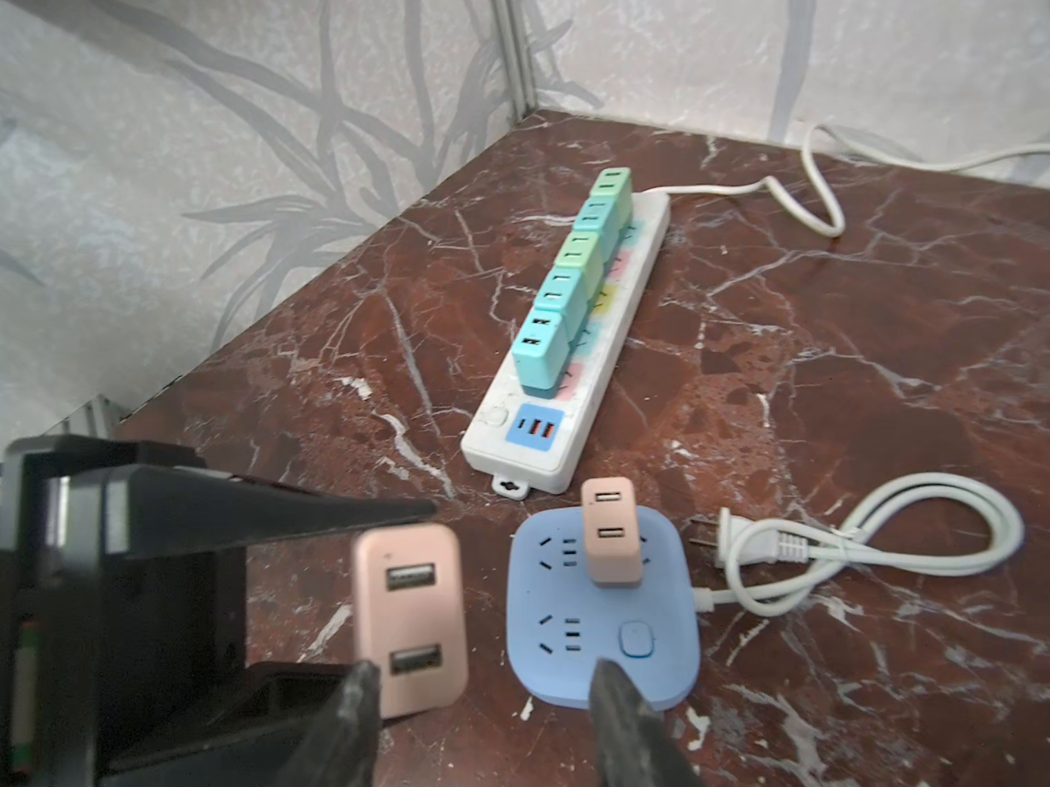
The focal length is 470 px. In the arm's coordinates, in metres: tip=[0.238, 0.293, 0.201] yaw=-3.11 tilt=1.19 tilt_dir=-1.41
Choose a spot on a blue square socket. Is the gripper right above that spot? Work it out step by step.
Blue square socket: pixel (601, 615)
Where the gripper would land: (586, 775)
Gap right in the picture ≈ 0.021 m
Gap up in the picture ≈ 0.061 m
Picture right, in the arm's axes = (cos(yaw), sin(yaw)) = (cos(-3.11), sin(-3.11)) = (-1.000, -0.032)
Picture up, in the arm's axes = (-sin(yaw), cos(yaw)) = (0.032, -1.000)
Move = gap right × picture right + gap up × picture up = 0.021 × (-1.000, -0.032) + 0.061 × (0.032, -1.000) = (-0.019, -0.062) m
New position = tip + move = (0.238, 0.293) + (-0.019, -0.062) = (0.219, 0.231) m
Length of the move = √((-0.019)² + (-0.062)²) = 0.065 m
Lined up (within 0.02 m)? 0.065 ≥ 0.02, so no
